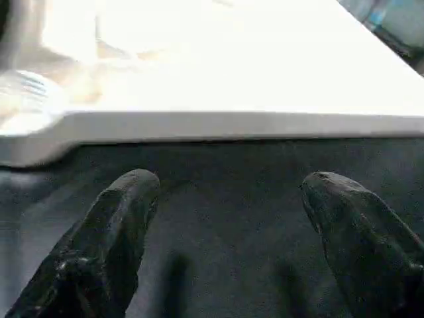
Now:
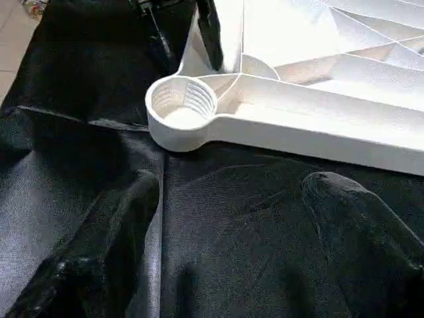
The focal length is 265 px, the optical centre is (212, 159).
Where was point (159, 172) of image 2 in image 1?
[5, 197]
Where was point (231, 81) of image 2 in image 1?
[84, 73]
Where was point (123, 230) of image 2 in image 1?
on the gripper
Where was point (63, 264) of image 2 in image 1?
on the gripper
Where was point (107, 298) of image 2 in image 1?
on the gripper
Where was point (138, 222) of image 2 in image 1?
on the gripper
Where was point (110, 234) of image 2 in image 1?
on the gripper
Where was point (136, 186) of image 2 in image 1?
on the gripper
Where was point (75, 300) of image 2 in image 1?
on the gripper
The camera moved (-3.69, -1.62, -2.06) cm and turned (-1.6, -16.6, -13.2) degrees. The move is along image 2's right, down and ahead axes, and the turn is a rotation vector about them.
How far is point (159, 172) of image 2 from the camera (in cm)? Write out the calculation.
In image 1: (5, 197)
Lens distortion: small
Corrected for the turn = (5, 197) rotated by (1.6, 16.6, 13.2) degrees = (106, 151)
Shift in x = 106 - 159 = -53 px
Pixels from centre = 106 - 212 = -106 px
Depth = (focal length · move right - pixels from centre · move ahead) / shift = (265 · (-3.69) - (-106) · (-2.06)) / (-53) = (-977.85 - 218.36) / (-53) = -1196.21 / (-53) = 22.6 cm
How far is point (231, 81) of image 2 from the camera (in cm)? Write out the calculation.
In image 1: (84, 73)
Lens distortion: small
Corrected for the turn = (84, 73) rotated by (1.6, 16.6, 13.2) degrees = (189, 55)
Shift in x = 189 - 231 = -42 px
Pixels from centre = 189 - 212 = -23 px
Depth = (focal length · move right - pixels from centre · move ahead) / shift = (265 · (-3.69) - (-23) · (-2.06)) / (-42) = (-977.85 - 47.38) / (-42) = -1025.23 / (-42) = 24.4 cm
